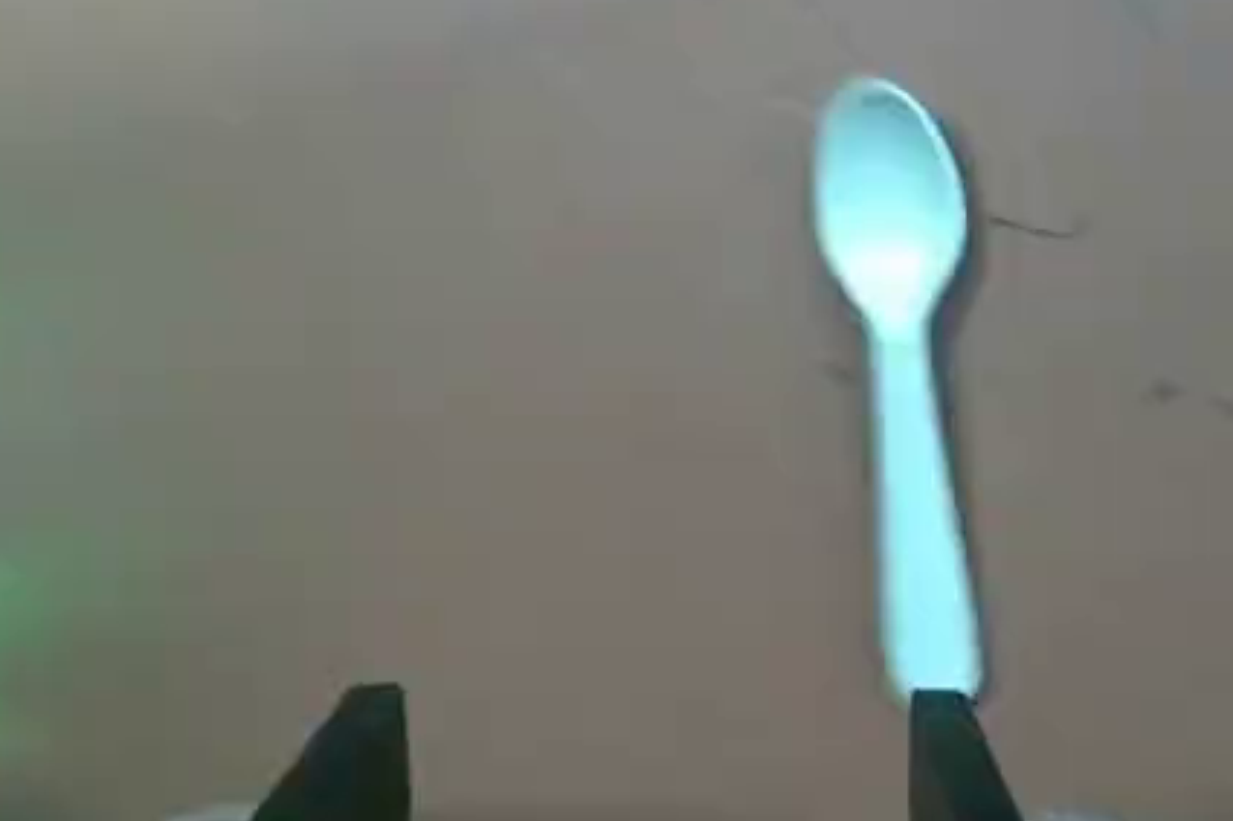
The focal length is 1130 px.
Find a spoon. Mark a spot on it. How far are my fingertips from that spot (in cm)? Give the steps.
Where the fingertips would meet: at (664, 720), depth ≈ 15.6 cm
Spoon: at (900, 381), depth ≈ 27.1 cm
Forward = object depth - fingertip depth = 27.1 - 15.6 = 11.5 cm
Right of the fingertips ≈ 5.0 cm
Down from the fingertips ≈ -4.2 cm
Total distance = √(forward² + right² + down²) = √(11.5² + 5.0² + (-4.2)²) = 13.2 cm
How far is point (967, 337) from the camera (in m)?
0.267
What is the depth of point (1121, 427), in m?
0.257
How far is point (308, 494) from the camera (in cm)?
36.3
